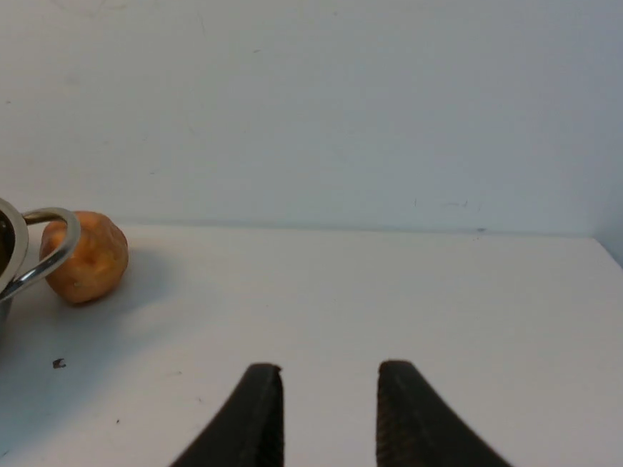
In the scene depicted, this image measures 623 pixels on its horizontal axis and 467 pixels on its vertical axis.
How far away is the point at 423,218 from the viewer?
612mm

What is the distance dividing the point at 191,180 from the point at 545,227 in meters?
0.334

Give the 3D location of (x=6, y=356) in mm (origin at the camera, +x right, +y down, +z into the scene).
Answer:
(-204, 83, 436)

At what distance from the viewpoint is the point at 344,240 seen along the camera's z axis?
0.589 m

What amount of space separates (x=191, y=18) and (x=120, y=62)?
0.236 ft

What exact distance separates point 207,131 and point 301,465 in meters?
0.316

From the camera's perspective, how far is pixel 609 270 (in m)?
0.557

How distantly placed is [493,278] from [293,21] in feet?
0.871

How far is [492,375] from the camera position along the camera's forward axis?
43.3cm

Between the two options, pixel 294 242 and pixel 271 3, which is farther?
pixel 294 242

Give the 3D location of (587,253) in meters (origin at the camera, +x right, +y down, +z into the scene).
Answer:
(0.248, 0.018, 0.584)

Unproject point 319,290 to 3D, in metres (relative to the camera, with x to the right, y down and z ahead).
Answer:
(0.007, 0.046, 0.515)

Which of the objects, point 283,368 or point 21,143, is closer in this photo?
point 283,368

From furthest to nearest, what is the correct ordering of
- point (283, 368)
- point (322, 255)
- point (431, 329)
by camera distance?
point (322, 255) → point (431, 329) → point (283, 368)

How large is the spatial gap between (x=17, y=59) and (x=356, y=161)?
297 mm

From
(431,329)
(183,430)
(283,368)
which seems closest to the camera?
(183,430)

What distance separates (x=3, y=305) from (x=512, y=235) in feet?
1.419

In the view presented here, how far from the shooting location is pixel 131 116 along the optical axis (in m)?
0.565

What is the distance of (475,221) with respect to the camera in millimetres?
613

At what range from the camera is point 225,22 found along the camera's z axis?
1.712ft

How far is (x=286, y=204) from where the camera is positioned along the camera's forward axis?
0.605 meters

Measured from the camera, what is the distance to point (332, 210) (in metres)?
0.608

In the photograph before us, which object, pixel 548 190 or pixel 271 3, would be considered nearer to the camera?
pixel 271 3
